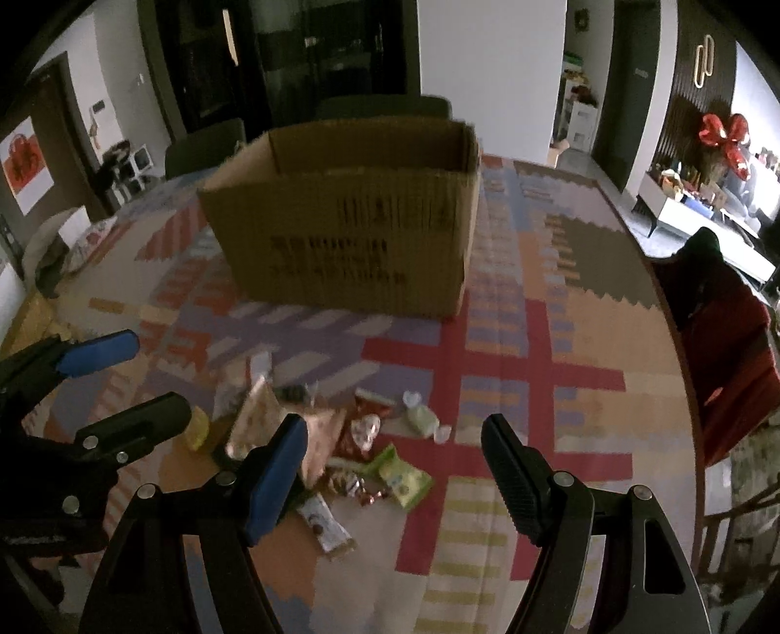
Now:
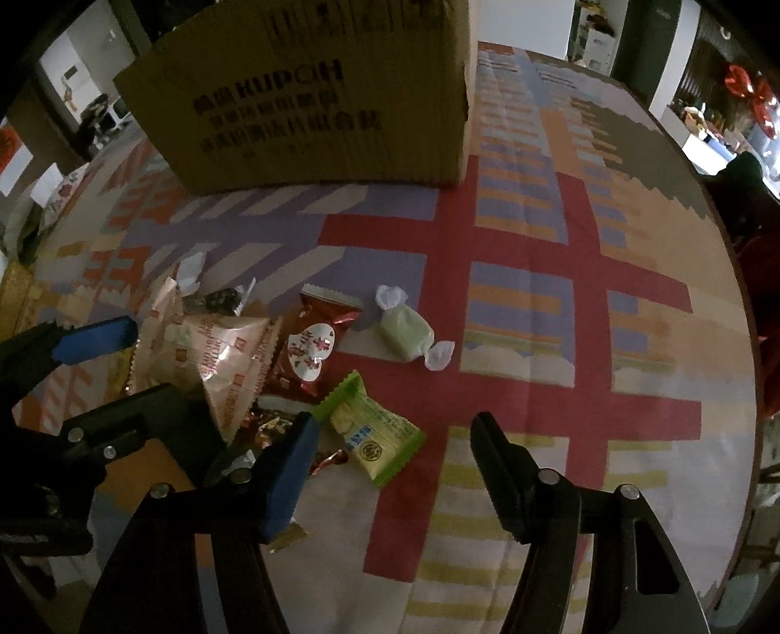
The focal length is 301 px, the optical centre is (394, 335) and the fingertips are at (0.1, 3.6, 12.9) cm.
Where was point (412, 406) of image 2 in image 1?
[427, 464]
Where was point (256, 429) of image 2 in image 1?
[328, 481]
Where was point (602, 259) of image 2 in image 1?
[552, 365]
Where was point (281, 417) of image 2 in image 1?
[342, 472]
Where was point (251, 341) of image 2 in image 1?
[325, 424]
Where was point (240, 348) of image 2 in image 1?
[319, 428]
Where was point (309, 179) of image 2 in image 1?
[350, 306]
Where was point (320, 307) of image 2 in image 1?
[370, 405]
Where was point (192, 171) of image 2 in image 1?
[253, 283]
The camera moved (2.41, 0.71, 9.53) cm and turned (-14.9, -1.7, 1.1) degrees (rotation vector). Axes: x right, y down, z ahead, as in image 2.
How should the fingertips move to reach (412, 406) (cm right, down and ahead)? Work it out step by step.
Match in image 1: (427, 464)
Lens distortion: too large to triangulate
Depth ≈ 13.7 cm
Right of the camera = (x − centre x) × depth / focal length = (412 − 394) × 13.7 / 301 = 0.8 cm
Down from the camera = (y − centre y) × depth / focal length = (406 − 335) × 13.7 / 301 = 3.2 cm
Offset = (right, down, depth) − fingertips = (0.8, 3.2, 13.7) − (0.1, 3.6, 12.9) = (0.7, -0.4, 0.8) cm
Would the fingertips close on that exact spot? maybe
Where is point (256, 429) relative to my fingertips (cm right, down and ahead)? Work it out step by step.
Match in image 1: (328, 481)
Lens distortion: too large to triangulate
Depth ≈ 13.0 cm
Right of the camera ≈ -6.7 cm
Down from the camera ≈ 4.6 cm
Offset = (right, down, depth) − fingertips = (-6.7, 4.6, 13.0) − (0.1, 3.6, 12.9) = (-6.8, 1.0, 0.1) cm
Would the fingertips close on that exact spot? no
